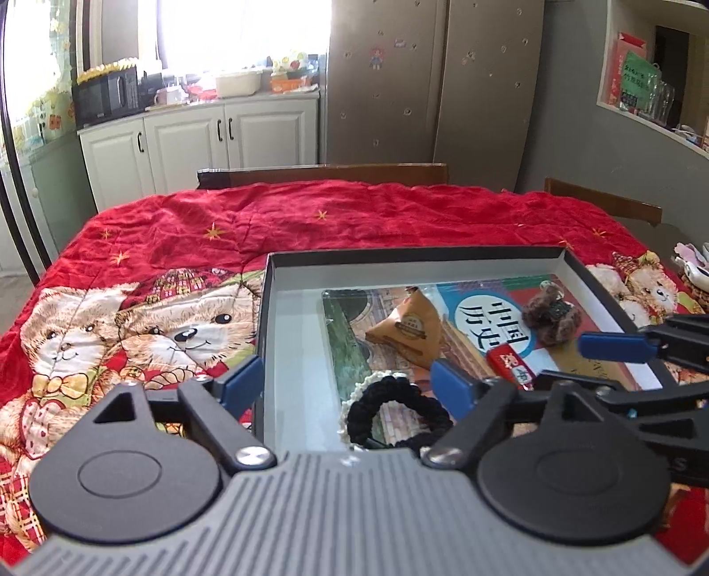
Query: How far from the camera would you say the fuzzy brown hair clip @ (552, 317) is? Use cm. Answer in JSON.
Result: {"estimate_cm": 23.6}
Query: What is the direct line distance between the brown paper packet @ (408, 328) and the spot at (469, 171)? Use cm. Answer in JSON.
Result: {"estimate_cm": 130.7}
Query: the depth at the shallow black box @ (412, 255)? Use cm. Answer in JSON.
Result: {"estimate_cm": 29.3}
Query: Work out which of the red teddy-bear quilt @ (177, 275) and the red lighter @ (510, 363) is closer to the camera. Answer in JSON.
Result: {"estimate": "red lighter"}
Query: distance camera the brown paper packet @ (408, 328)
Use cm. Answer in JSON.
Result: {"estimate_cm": 21.6}
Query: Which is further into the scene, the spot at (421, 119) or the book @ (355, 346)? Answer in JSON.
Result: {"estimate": "spot at (421, 119)"}
